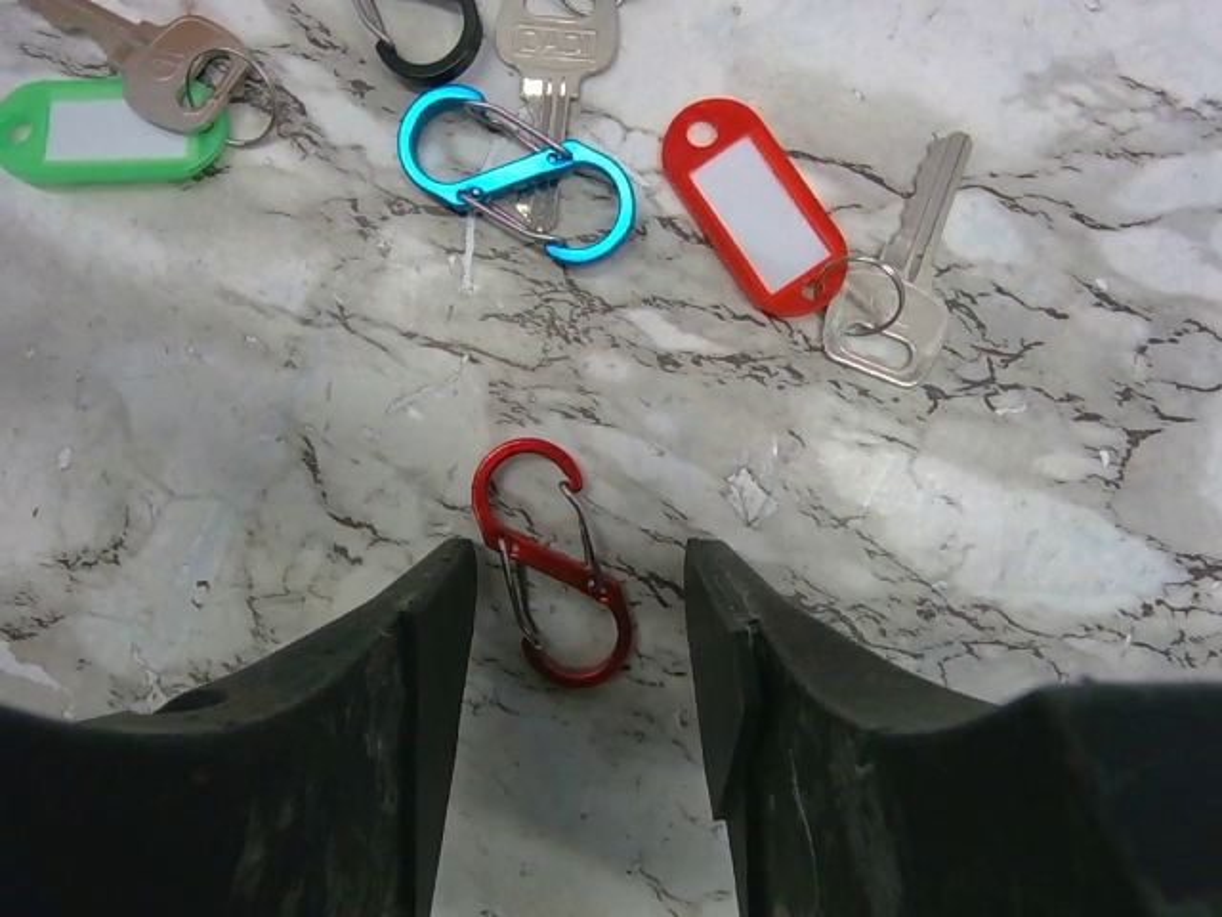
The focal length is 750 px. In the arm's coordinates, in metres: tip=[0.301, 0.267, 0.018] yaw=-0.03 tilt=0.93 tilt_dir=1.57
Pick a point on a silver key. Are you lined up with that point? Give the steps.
Silver key: pixel (159, 58)
Spot straight below the gripper: (581, 553)
Gap right in the picture ≈ -0.086 m
Gap up in the picture ≈ 0.101 m
Picture right, in the arm's axes = (cos(yaw), sin(yaw)) = (cos(-0.03), sin(-0.03)) = (1.000, -0.030)
Picture up, in the arm's axes = (-sin(yaw), cos(yaw)) = (0.030, 1.000)
Move = gap right * picture right + gap up * picture up = -0.086 * (1.000, -0.030) + 0.101 * (0.030, 1.000) = (-0.083, 0.104) m
Goal = tip + move = (0.301, 0.267) + (-0.083, 0.104) = (0.218, 0.371) m
Distance to move = sqrt((-0.083)^2 + 0.104^2) = 0.133 m
Lined up (within 0.02 m)? 0.133 >= 0.02, so no
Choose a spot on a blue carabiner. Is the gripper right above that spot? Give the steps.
Blue carabiner: pixel (548, 161)
Spot straight below the gripper: (581, 553)
Gap right in the picture ≈ -0.005 m
Gap up in the picture ≈ 0.077 m
Picture right, in the arm's axes = (cos(yaw), sin(yaw)) = (cos(-0.03), sin(-0.03)) = (1.000, -0.030)
Picture up, in the arm's axes = (-sin(yaw), cos(yaw)) = (0.030, 1.000)
Move = gap right * picture right + gap up * picture up = -0.005 * (1.000, -0.030) + 0.077 * (0.030, 1.000) = (-0.003, 0.077) m
Goal = tip + move = (0.301, 0.267) + (-0.003, 0.077) = (0.298, 0.344) m
Distance to move = sqrt((-0.003)^2 + 0.077^2) = 0.077 m
Lined up (within 0.02 m)? 0.077 >= 0.02, so no
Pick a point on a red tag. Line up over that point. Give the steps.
Red tag: pixel (760, 218)
Spot straight below the gripper: (581, 553)
Gap right in the picture ≈ 0.037 m
Gap up in the picture ≈ 0.067 m
Picture right, in the arm's axes = (cos(yaw), sin(yaw)) = (cos(-0.03), sin(-0.03)) = (1.000, -0.030)
Picture up, in the arm's axes = (-sin(yaw), cos(yaw)) = (0.030, 1.000)
Move = gap right * picture right + gap up * picture up = 0.037 * (1.000, -0.030) + 0.067 * (0.030, 1.000) = (0.039, 0.066) m
Goal = tip + move = (0.301, 0.267) + (0.039, 0.066) = (0.340, 0.333) m
Distance to move = sqrt(0.039^2 + 0.066^2) = 0.077 m
Lined up to begin with (within 0.02 m)? 0.077 >= 0.02, so no
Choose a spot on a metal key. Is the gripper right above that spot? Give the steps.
Metal key: pixel (854, 314)
Spot straight below the gripper: (581, 553)
Gap right in the picture ≈ 0.056 m
Gap up in the picture ≈ 0.048 m
Picture right, in the arm's axes = (cos(yaw), sin(yaw)) = (cos(-0.03), sin(-0.03)) = (1.000, -0.030)
Picture up, in the arm's axes = (-sin(yaw), cos(yaw)) = (0.030, 1.000)
Move = gap right * picture right + gap up * picture up = 0.056 * (1.000, -0.030) + 0.048 * (0.030, 1.000) = (0.057, 0.046) m
Goal = tip + move = (0.301, 0.267) + (0.057, 0.046) = (0.358, 0.313) m
Distance to move = sqrt(0.057^2 + 0.046^2) = 0.073 m
Lined up (within 0.02 m)? 0.073 >= 0.02, so no
